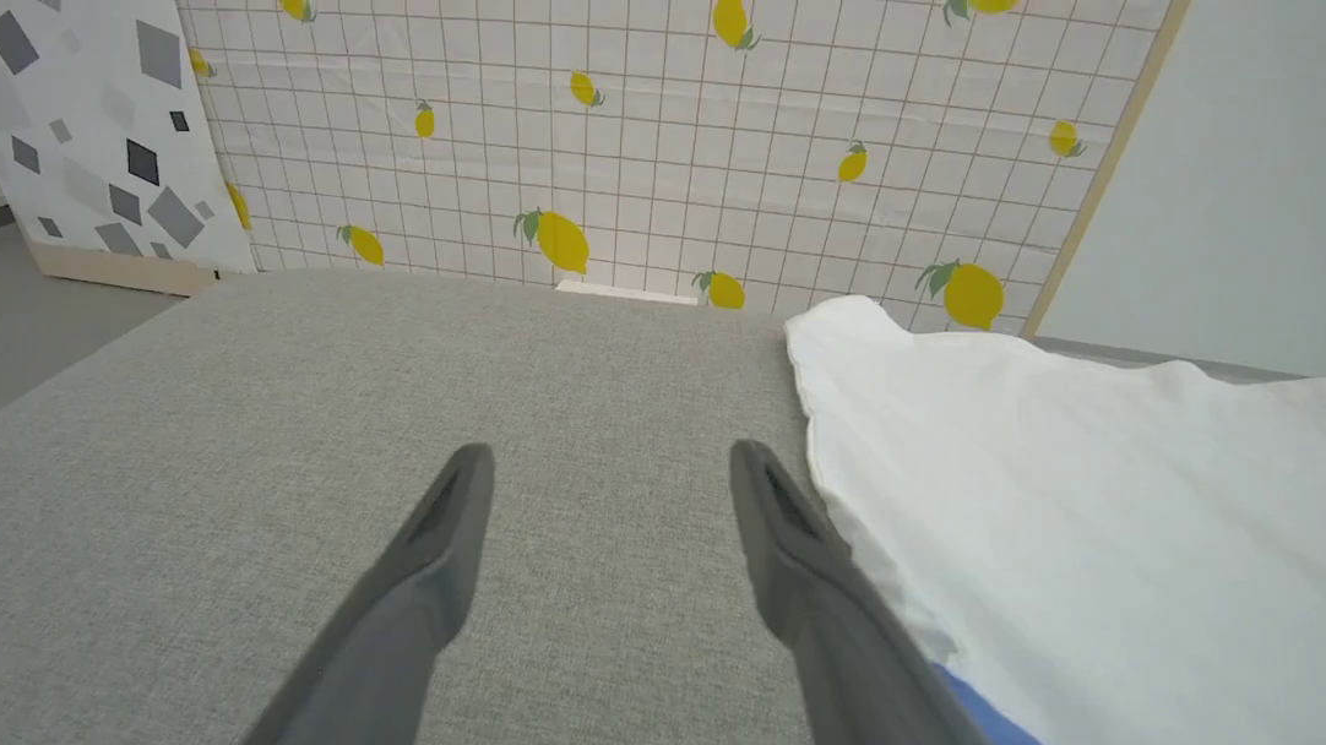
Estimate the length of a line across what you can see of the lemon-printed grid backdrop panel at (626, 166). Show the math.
Real span ~ 125.7 cm
Endpoints: (223, 166), (1096, 166)
Span in pixels = 1096 - 223 = 873 px
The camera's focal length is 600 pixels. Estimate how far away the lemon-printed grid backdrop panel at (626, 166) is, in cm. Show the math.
Depth = focal length * real span / span in pixels = 600 * 125.7 / 873 = 86.4 cm
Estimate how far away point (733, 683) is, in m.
0.187
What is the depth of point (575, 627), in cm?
20.2
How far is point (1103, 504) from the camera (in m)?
0.252
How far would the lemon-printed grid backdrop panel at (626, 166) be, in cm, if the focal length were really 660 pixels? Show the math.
Depth = focal length * real span / span in pixels = 660 * 125.7 / 873 = 95.0 cm
